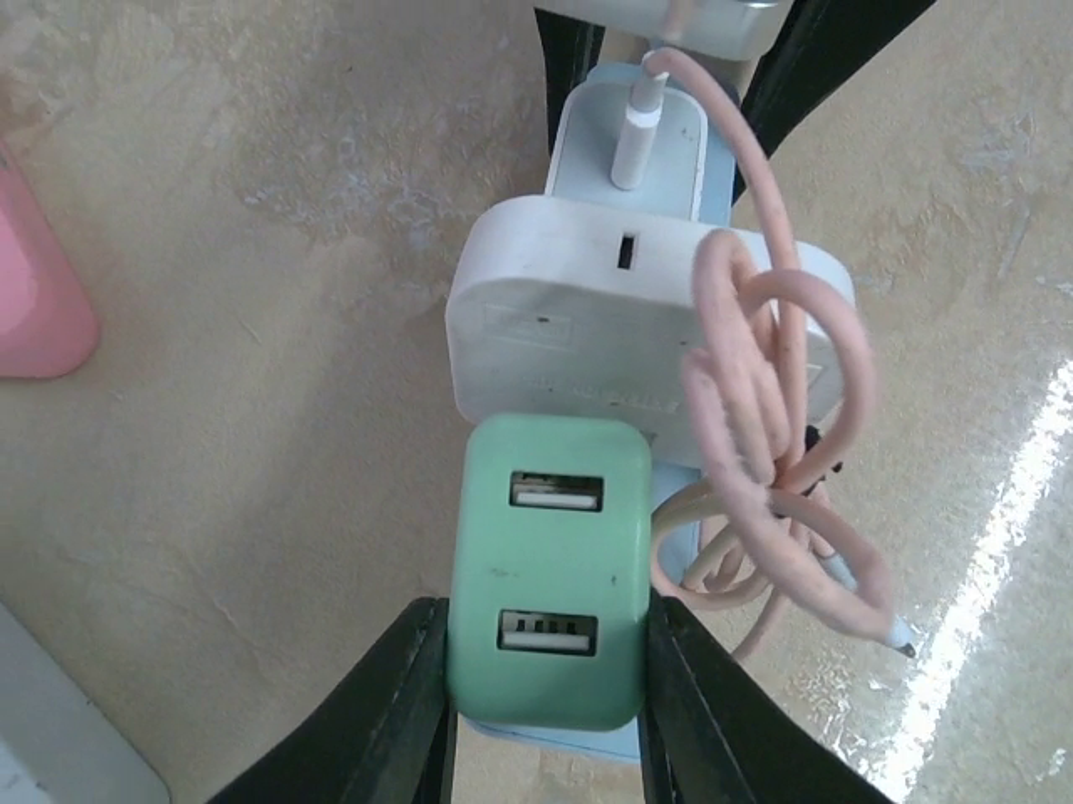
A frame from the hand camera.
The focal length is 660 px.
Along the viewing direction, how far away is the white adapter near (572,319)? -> About 9.9 cm.
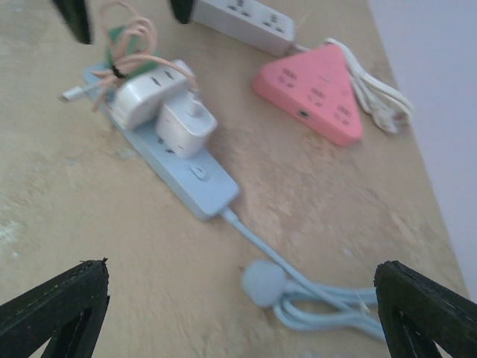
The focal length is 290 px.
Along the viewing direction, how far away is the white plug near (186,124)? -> About 22.5 cm.
